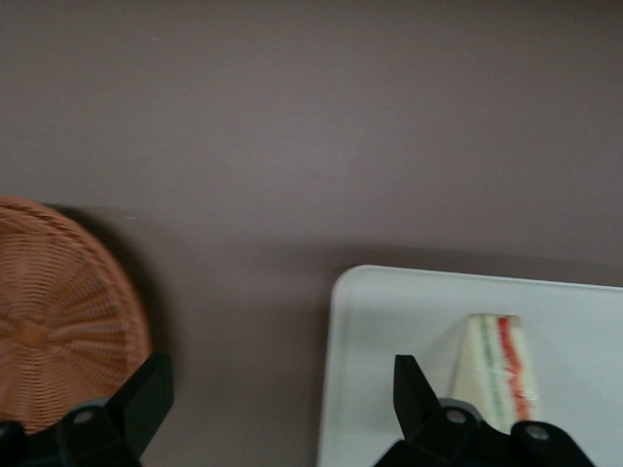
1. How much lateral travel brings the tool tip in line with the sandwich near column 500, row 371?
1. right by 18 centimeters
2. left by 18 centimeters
1.
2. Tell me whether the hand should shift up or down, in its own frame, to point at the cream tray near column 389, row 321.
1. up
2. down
2.
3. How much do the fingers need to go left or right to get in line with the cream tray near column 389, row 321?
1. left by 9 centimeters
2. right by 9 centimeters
2.
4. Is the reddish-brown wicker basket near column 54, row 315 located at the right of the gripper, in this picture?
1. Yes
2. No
2.
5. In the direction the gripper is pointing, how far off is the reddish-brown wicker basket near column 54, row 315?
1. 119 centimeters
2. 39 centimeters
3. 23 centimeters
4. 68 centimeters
3.
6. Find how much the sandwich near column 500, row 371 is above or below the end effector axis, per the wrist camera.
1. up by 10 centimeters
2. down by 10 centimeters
2.
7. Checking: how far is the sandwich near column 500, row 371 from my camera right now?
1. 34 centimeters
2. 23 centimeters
1.
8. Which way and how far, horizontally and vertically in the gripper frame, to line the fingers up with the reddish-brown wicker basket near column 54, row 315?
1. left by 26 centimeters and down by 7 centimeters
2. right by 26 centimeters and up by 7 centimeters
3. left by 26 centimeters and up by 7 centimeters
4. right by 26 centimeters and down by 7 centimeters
1.
